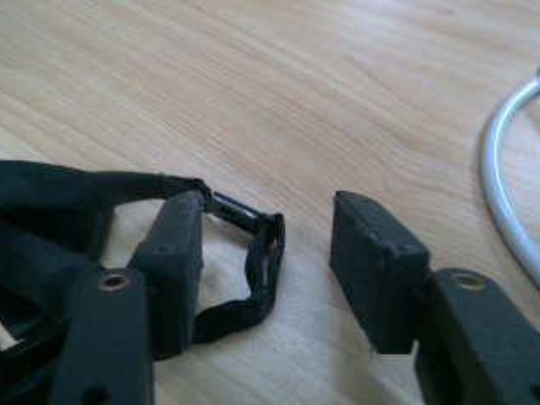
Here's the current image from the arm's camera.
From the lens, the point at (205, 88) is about sixteen centimetres away.
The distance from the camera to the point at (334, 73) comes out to sixteen centimetres.
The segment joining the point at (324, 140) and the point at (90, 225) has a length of nine centimetres.
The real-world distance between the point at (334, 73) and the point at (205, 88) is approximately six centimetres.
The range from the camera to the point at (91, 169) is thirteen centimetres.
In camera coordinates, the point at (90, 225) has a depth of eleven centimetres.
